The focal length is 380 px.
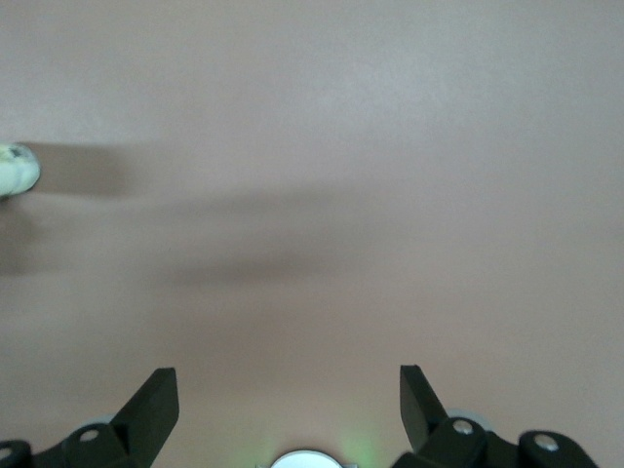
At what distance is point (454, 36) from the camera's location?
1.624 feet

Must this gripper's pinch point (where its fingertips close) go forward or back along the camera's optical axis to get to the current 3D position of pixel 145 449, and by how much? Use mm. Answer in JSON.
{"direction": "back", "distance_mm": 42}

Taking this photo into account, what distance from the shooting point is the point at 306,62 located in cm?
51.2

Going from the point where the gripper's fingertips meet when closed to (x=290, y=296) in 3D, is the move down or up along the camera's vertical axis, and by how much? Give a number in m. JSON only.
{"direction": "down", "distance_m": 0.038}

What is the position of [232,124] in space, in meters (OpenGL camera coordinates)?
(-0.117, 0.159, -0.538)

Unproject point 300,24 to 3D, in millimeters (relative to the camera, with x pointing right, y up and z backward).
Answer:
(-18, 282, -501)

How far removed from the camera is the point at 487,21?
48.9cm

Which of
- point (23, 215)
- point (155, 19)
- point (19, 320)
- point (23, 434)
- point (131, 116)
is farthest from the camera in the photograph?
point (23, 434)

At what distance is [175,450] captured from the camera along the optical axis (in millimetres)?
692

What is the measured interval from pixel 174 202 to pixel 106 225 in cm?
11.8

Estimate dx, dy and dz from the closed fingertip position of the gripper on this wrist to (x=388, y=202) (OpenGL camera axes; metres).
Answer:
(0.119, 0.109, -0.391)

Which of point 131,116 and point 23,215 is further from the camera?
point 23,215

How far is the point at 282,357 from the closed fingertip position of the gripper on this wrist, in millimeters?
490

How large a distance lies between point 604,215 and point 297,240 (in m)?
0.450

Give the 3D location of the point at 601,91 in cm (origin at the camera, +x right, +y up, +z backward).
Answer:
(38.5, 19.4, -50.2)

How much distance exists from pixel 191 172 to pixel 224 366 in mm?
328

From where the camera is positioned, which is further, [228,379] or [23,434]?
[23,434]

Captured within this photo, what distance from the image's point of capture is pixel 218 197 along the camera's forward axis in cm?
56.6

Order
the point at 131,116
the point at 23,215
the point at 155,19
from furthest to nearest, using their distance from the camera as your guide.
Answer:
1. the point at 23,215
2. the point at 131,116
3. the point at 155,19

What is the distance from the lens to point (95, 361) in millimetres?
650

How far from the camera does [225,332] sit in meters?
0.624

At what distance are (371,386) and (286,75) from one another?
0.509m

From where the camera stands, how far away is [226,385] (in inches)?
25.60

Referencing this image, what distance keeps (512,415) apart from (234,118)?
2.168 feet

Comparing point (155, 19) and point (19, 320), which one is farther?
point (19, 320)

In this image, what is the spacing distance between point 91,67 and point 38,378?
1.772ft

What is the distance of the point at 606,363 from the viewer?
1.972 feet
